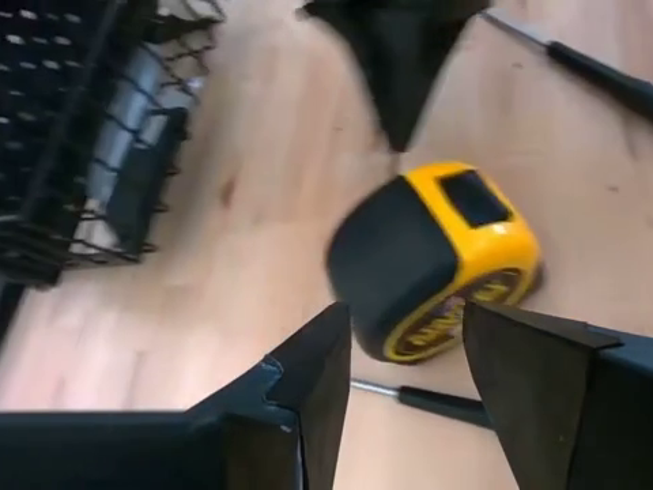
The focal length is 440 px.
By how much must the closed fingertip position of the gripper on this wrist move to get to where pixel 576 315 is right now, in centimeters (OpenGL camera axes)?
(8.6, -1.0, -7.1)

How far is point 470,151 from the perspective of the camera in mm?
239

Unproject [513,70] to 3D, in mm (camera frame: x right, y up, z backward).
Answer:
(108, 101, -245)

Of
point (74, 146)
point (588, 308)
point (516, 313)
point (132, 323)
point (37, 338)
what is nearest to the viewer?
point (516, 313)

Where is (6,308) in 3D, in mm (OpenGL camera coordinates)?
(-280, -56, -414)

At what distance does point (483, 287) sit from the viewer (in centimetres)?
15.3

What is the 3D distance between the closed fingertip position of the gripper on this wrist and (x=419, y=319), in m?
0.048

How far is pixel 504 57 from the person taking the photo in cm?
25.2

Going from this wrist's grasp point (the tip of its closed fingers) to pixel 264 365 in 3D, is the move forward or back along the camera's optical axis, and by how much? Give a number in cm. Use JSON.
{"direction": "back", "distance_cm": 3.4}

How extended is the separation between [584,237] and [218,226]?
0.235m

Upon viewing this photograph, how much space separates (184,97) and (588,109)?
269mm

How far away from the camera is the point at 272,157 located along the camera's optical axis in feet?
1.059

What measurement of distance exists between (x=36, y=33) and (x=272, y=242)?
10.33 inches

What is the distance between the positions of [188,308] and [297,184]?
0.361 ft

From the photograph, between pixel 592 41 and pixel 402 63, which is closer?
pixel 402 63

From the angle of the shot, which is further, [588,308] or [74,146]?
[74,146]

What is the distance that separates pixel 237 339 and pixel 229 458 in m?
0.242

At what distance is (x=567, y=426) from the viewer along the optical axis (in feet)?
0.194

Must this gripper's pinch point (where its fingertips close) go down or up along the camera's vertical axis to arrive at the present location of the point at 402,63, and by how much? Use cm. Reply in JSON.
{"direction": "up", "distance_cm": 9.9}

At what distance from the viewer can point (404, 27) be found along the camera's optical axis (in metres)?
0.174

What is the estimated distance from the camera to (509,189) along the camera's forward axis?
218 millimetres

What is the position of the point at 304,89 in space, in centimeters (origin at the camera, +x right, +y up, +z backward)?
(-1.6, 11.7, -33.6)

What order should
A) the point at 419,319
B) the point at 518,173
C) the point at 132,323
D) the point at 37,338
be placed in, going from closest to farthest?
the point at 419,319 → the point at 518,173 → the point at 132,323 → the point at 37,338

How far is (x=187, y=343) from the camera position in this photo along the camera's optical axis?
11.51 inches

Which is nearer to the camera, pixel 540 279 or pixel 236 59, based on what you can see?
pixel 540 279

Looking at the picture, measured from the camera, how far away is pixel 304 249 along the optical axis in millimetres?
273

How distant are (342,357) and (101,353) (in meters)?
0.302
